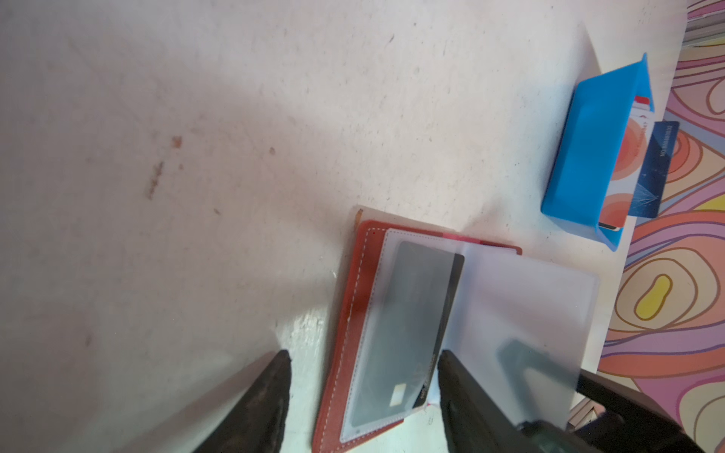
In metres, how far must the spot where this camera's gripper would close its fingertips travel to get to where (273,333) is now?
0.036

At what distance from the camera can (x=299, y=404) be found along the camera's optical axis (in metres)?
0.107

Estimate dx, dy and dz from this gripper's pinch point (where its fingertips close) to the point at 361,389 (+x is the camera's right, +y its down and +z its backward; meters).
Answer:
(-0.001, 0.021, -0.023)

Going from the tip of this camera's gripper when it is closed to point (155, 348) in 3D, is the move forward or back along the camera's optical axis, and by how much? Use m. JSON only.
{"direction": "back", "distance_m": 0.019}

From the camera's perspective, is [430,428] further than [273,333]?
Yes

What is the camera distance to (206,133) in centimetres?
7.3

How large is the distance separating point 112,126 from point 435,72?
0.119 metres

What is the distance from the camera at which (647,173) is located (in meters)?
0.227

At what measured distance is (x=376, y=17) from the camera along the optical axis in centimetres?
9.7

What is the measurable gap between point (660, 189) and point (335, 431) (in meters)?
0.317

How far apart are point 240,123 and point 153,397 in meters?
0.082

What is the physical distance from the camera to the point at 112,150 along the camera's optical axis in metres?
0.063

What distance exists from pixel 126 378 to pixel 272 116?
8.4cm

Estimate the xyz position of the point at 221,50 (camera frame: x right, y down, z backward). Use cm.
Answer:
(-4.1, -4.5, -7.2)

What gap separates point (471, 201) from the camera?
15.4cm

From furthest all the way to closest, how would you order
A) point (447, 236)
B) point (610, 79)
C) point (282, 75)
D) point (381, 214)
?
point (610, 79) → point (447, 236) → point (381, 214) → point (282, 75)

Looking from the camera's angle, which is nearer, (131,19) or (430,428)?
(131,19)

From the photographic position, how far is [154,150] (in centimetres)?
6.7

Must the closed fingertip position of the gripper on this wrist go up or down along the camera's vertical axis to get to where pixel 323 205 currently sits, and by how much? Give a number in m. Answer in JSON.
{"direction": "up", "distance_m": 0.057}

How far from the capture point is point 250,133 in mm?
79

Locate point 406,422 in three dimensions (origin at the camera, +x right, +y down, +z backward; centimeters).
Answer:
(2.6, 11.5, -15.7)

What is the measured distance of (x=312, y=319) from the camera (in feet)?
0.343

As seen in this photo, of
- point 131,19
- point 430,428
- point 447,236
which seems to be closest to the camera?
point 131,19

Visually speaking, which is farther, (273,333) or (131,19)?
(273,333)

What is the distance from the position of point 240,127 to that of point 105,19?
0.033 m

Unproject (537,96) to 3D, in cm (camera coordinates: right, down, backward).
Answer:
(12.5, -8.5, -18.3)
